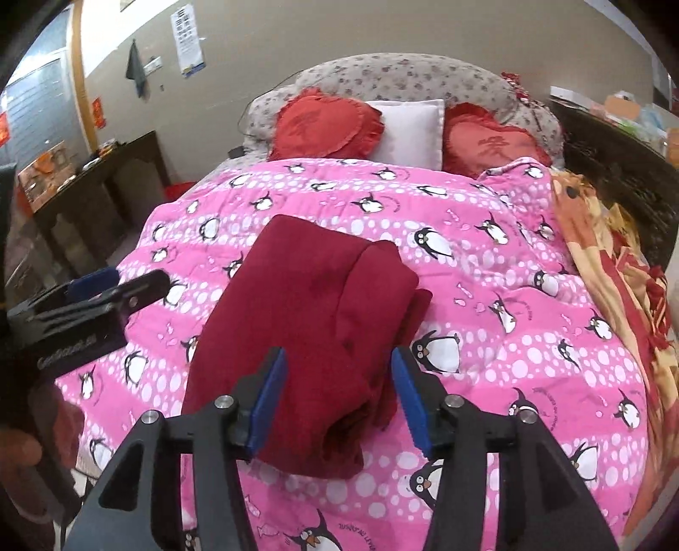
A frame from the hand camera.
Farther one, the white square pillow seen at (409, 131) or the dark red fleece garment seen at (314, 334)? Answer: the white square pillow
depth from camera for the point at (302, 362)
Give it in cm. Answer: 19 cm
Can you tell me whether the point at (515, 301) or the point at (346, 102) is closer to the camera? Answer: the point at (515, 301)
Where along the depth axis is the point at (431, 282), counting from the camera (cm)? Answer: 28 cm
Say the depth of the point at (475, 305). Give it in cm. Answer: 27 cm
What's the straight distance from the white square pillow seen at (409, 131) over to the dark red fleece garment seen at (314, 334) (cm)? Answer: 77 cm
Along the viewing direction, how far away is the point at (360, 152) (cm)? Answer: 70 cm
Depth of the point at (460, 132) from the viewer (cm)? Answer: 72 cm
